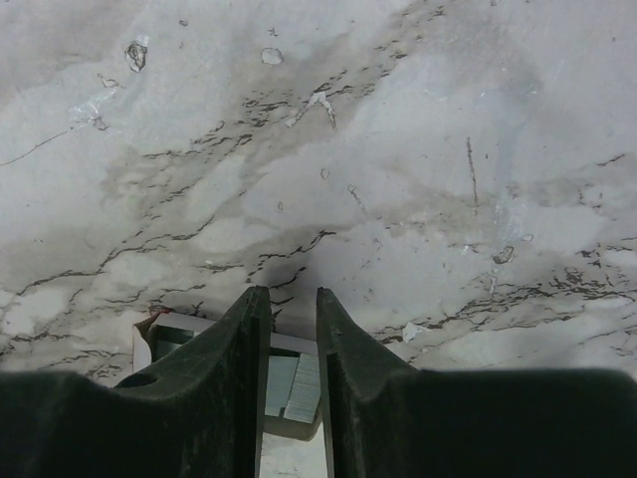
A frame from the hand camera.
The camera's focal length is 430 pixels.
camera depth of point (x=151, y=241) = 153 millimetres
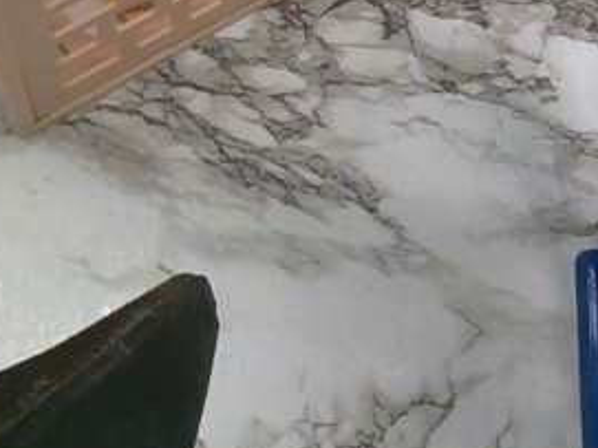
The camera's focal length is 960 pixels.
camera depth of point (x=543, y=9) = 393 millimetres
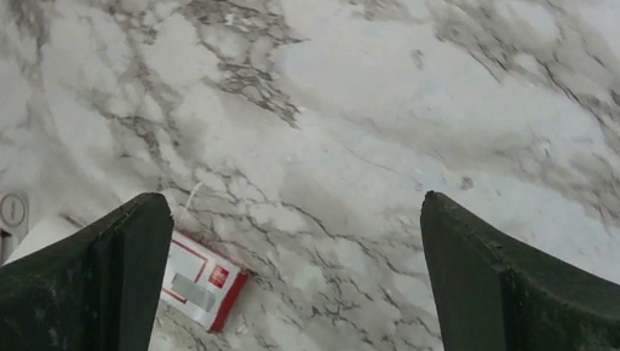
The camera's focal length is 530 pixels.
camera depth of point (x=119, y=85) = 353 millimetres
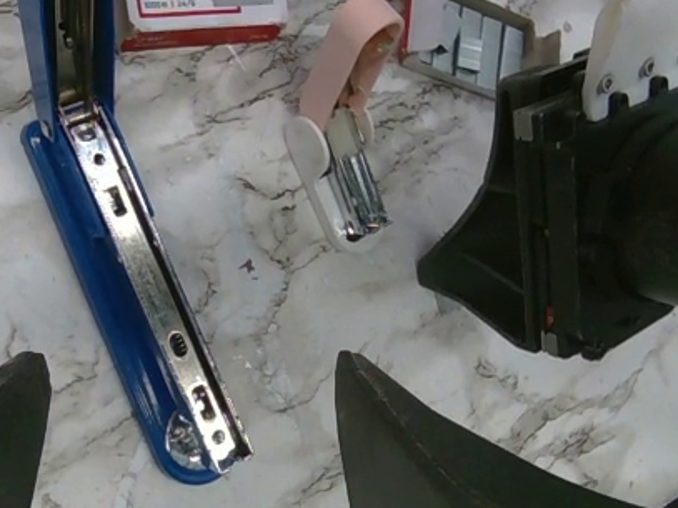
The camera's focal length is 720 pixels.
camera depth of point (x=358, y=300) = 328 millimetres
